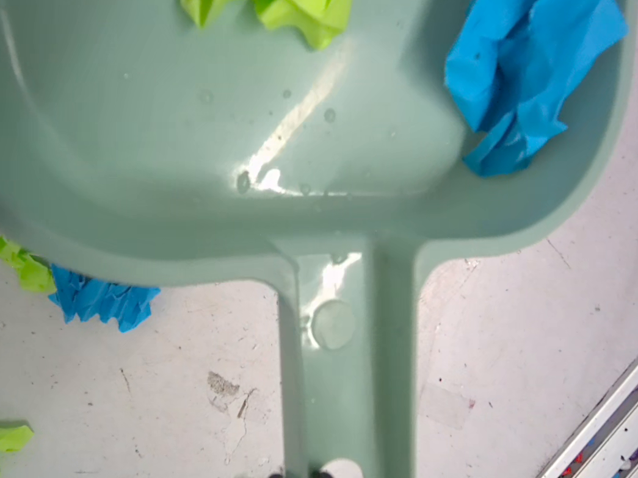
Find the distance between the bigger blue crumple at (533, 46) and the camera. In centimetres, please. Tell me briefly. The z-distance from the camera to the bigger blue crumple at (533, 46) is 9.7 cm.
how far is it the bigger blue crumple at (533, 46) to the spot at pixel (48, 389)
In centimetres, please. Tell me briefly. From the bigger blue crumple at (533, 46) to the spot at pixel (48, 389) it is 25.0 cm.
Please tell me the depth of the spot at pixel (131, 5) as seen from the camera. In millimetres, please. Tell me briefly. The camera sees the spot at pixel (131, 5) at a depth of 89 mm.
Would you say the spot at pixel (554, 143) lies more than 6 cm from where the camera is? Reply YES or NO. YES
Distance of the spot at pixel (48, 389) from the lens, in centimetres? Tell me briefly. From the lens, the spot at pixel (48, 389) is about 20.8 cm away.
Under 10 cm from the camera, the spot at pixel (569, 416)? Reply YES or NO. NO
